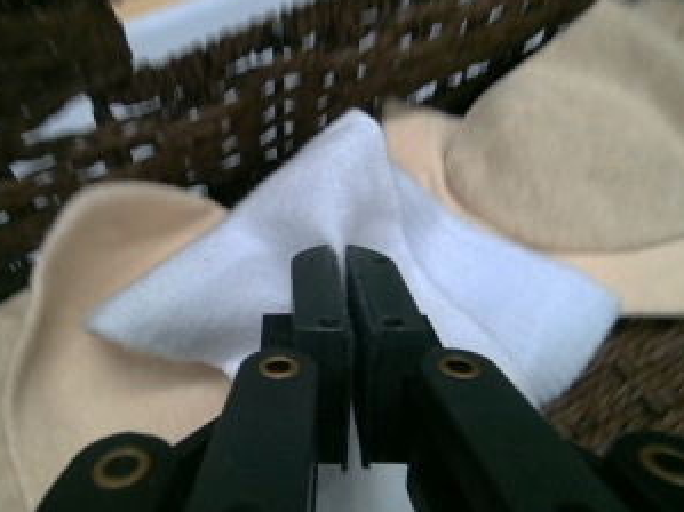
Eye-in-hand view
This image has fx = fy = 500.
The spot at (634, 350) is how far from the camera? No need to be exact. Answer: 6 inches
The spot at (321, 37) is how far from the camera? No need to be exact. Answer: 5 inches
The spot at (35, 426) is how far from the camera? No need to be exact. Answer: 4 inches
The spot at (218, 44) is how far from the camera? No need to be exact. Answer: 5 inches
The spot at (616, 209) is how far from the camera? No need to be exact. Answer: 6 inches
The spot at (403, 56) is how far from the camera? No need to be exact. Answer: 6 inches
Judging from the image, how far is the spot at (218, 44) from the spot at (35, 426)? No need to be exact. Answer: 4 inches
